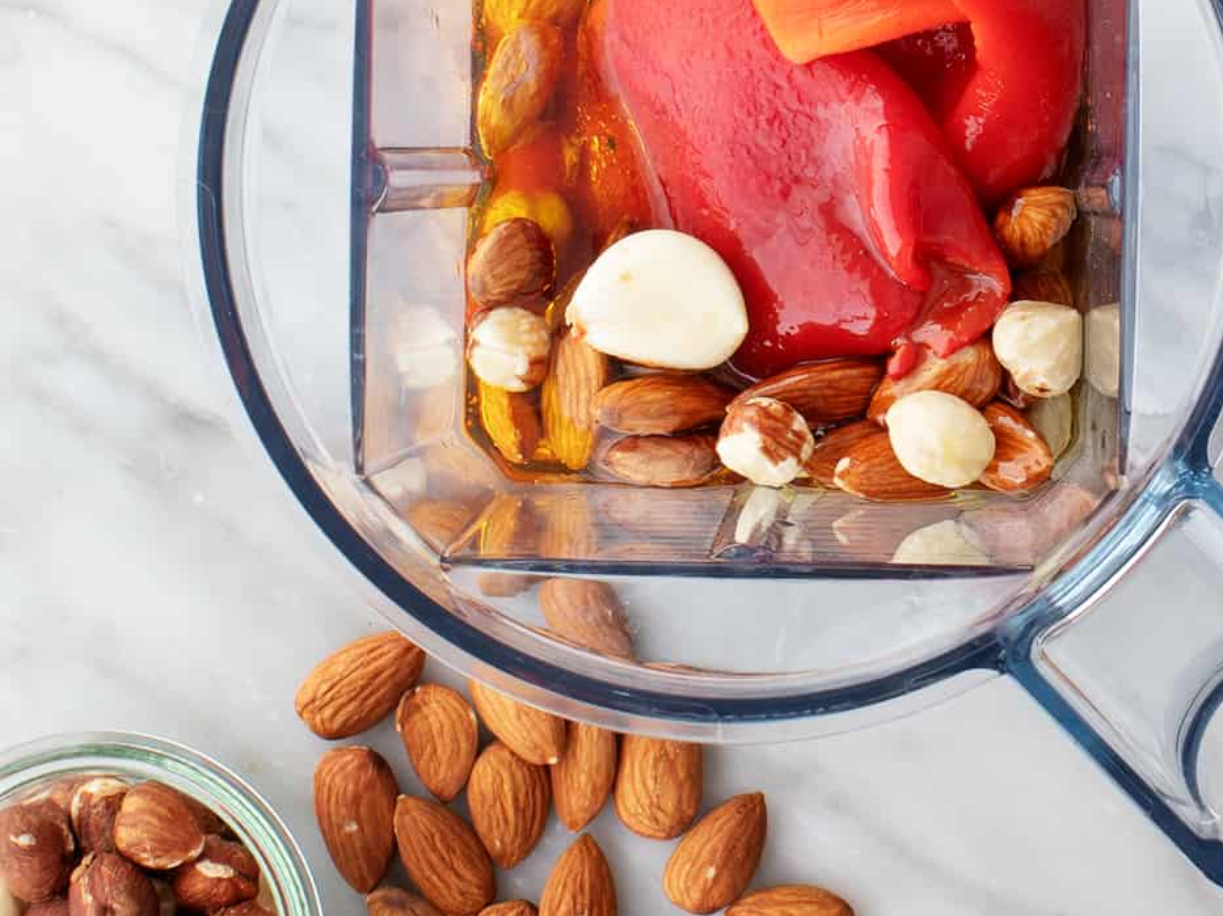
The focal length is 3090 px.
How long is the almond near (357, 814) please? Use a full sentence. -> Physically, the almond near (357, 814) is about 0.026 metres in length.
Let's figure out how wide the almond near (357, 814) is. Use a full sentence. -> The almond near (357, 814) is roughly 0.014 metres across.
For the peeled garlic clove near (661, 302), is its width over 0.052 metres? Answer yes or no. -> No.
